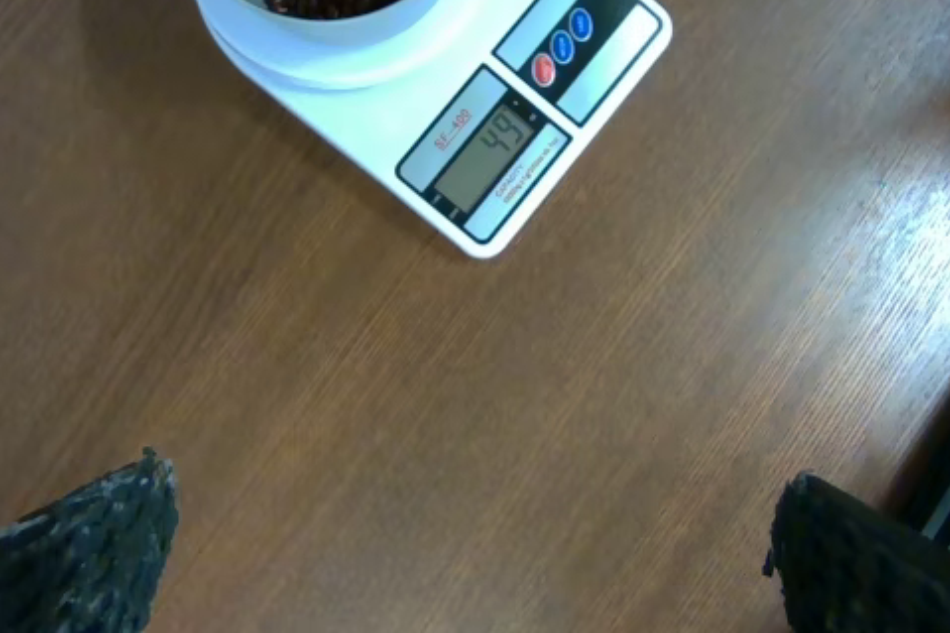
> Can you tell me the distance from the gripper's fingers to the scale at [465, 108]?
23.7 centimetres
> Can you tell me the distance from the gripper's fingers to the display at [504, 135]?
23.3 centimetres
